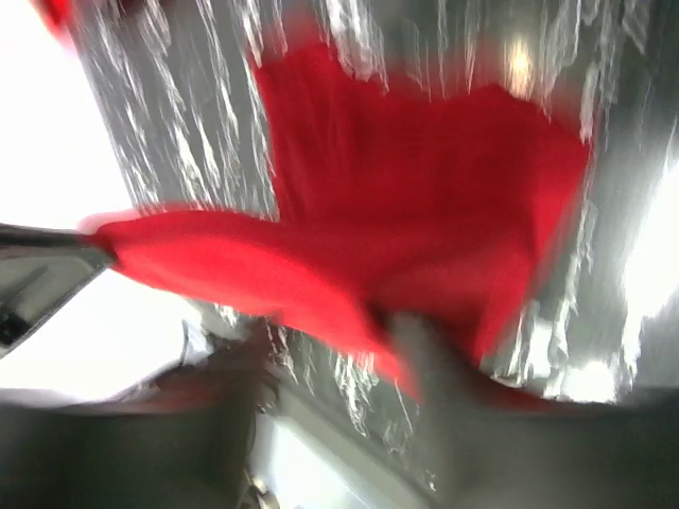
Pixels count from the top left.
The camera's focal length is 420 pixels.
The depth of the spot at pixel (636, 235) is 21.4 centimeters.
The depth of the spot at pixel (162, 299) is 88.2 centimeters.
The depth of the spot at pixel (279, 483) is 90.4 centimeters.
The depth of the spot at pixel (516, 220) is 23.5 centimeters.
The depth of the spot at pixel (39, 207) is 65.4 centimeters.
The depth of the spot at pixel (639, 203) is 20.6 centimeters.
